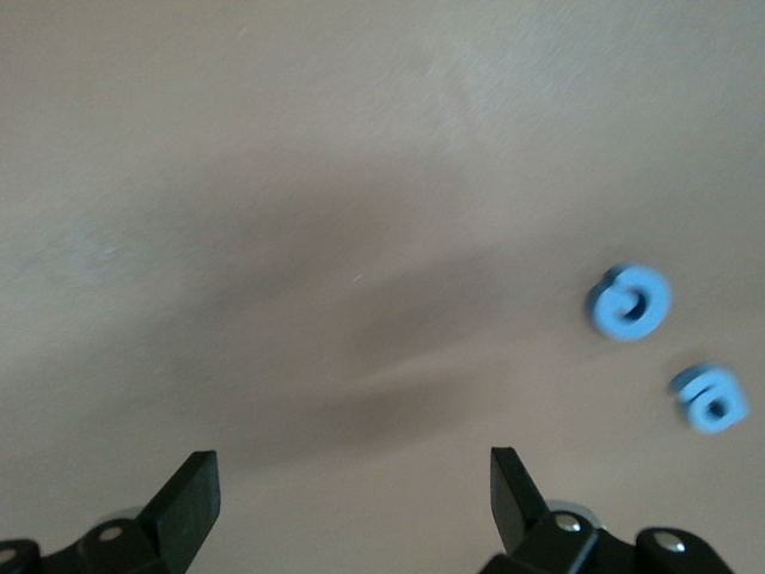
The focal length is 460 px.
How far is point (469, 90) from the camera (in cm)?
18.2
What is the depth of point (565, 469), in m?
0.23
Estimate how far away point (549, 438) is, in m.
0.23
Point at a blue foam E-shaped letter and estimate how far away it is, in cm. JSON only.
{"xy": [630, 301], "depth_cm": 20.0}
